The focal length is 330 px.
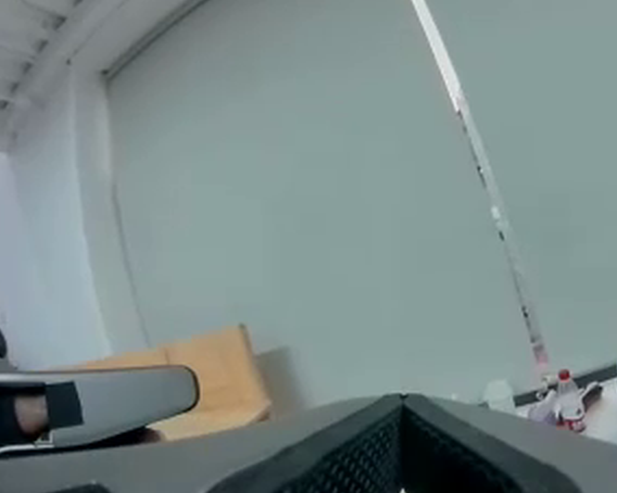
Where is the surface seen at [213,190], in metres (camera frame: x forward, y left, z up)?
(1.385, 0.397, 0.230)

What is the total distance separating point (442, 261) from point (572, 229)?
42.2 centimetres

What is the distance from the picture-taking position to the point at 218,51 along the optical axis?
4.468 ft

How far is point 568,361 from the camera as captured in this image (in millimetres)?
781

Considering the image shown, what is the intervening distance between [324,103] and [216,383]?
42.54 inches

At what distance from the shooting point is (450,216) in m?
0.938

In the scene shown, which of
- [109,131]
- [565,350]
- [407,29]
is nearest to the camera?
[565,350]

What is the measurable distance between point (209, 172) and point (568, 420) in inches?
61.14

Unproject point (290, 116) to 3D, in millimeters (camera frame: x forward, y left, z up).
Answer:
(1193, 82, 482)

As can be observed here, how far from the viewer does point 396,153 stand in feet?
3.311

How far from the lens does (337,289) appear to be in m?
1.138

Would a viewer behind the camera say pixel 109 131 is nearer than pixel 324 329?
No

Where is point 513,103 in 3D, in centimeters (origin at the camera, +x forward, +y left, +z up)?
(81.8, -61.1, 45.3)

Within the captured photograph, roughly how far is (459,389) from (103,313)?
1.614m

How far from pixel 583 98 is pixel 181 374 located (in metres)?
1.157

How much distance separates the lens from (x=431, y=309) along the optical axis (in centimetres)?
98.6

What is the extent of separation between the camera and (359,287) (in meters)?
1.099

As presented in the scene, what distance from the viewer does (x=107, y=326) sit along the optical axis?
155.0 centimetres

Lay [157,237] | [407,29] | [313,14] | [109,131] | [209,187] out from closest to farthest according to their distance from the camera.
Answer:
[407,29] → [313,14] → [209,187] → [157,237] → [109,131]

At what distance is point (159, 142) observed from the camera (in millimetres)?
1551

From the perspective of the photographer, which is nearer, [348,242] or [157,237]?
[348,242]

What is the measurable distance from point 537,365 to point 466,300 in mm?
323

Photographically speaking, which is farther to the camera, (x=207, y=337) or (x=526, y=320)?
(x=207, y=337)
